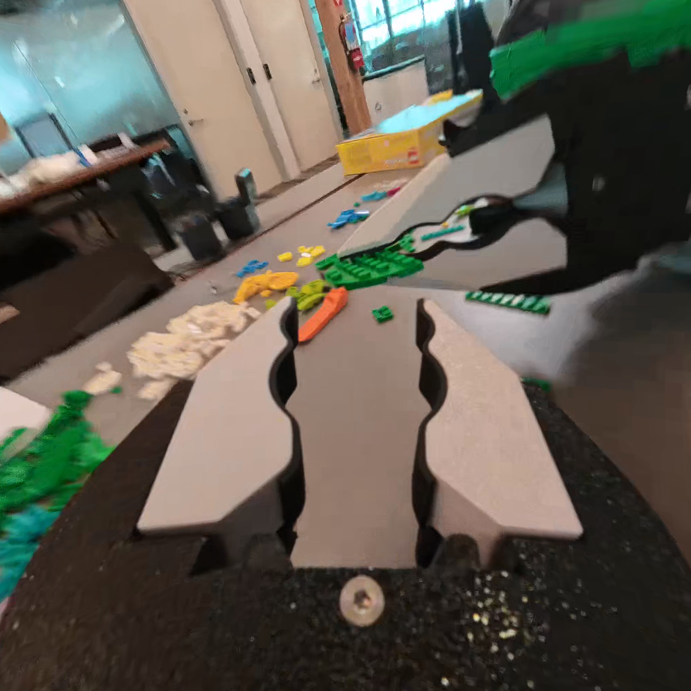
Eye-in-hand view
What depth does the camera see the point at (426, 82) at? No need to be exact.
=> About 14 ft
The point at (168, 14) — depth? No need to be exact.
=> About 11 ft
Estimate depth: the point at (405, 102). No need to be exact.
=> About 14 ft
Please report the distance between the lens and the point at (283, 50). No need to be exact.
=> About 14 ft
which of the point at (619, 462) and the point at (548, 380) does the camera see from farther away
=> The point at (548, 380)
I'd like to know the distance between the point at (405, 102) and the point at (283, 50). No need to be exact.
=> About 5 ft
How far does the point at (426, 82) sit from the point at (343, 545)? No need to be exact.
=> About 17 ft
